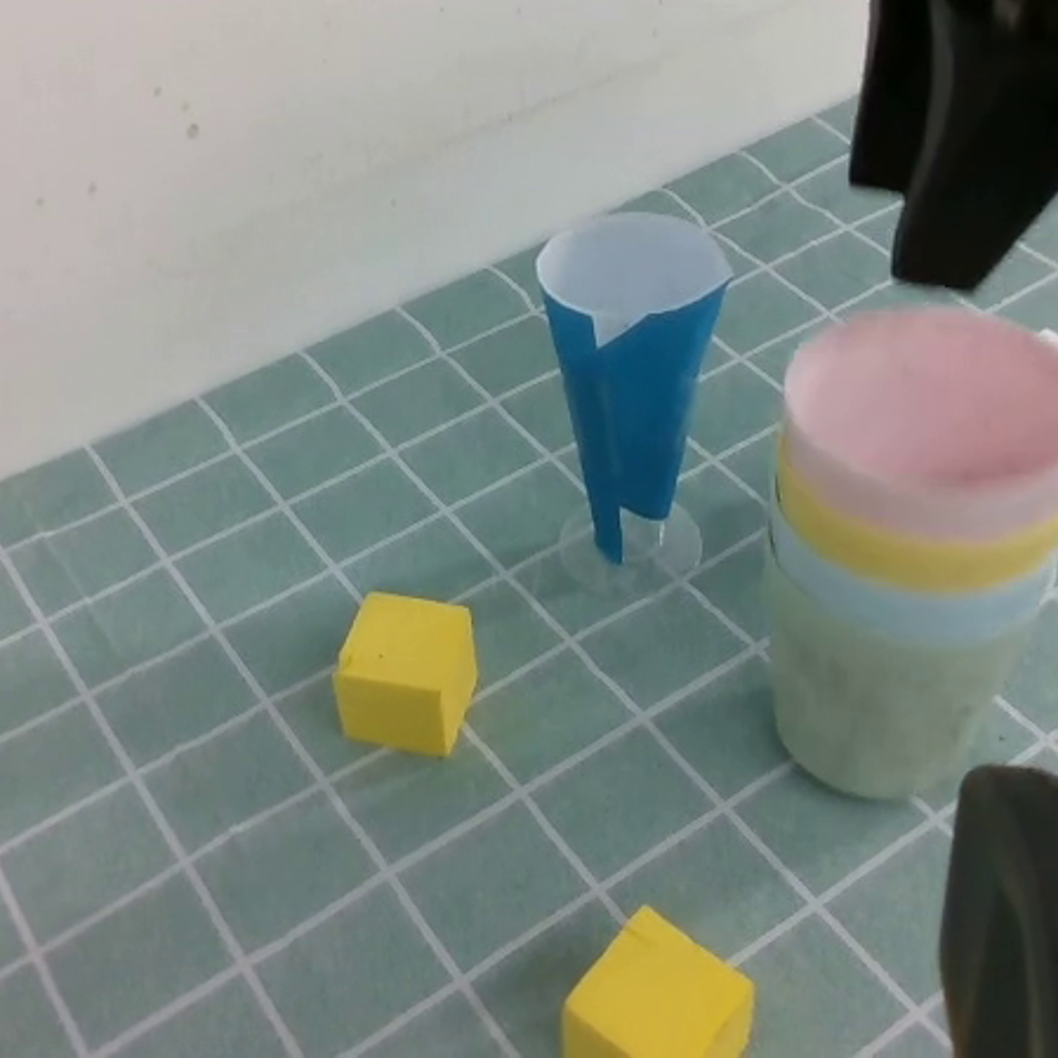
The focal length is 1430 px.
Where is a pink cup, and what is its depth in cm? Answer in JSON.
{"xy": [939, 422], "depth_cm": 35.3}
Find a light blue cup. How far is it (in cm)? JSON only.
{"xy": [906, 616], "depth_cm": 36.7}
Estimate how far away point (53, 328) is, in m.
0.561
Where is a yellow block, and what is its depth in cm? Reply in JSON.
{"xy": [656, 997], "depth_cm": 36.8}
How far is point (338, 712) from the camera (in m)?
0.488
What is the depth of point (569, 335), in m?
0.442
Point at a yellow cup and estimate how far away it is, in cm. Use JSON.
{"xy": [891, 557], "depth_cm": 35.4}
